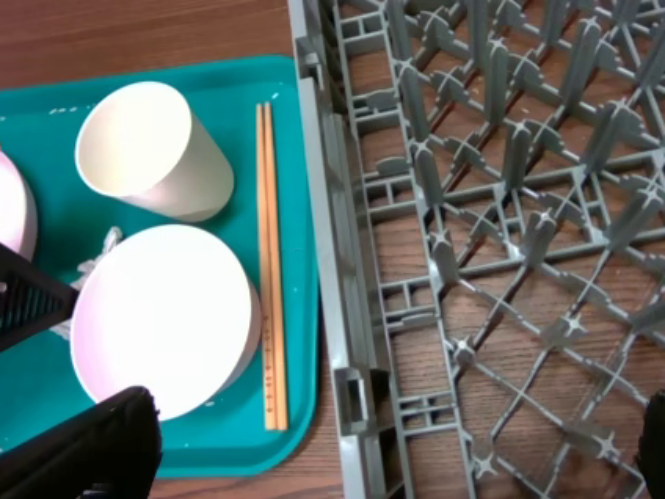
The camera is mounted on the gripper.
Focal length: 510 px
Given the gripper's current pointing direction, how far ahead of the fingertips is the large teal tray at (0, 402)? 20.3cm
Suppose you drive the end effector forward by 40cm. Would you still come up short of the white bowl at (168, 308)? nope
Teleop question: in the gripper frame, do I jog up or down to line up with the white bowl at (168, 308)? down
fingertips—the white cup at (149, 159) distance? 28.0cm
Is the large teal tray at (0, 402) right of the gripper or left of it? left
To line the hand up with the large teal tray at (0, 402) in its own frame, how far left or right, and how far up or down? 28.6cm to the left, 19.1cm down
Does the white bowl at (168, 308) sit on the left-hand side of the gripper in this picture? yep
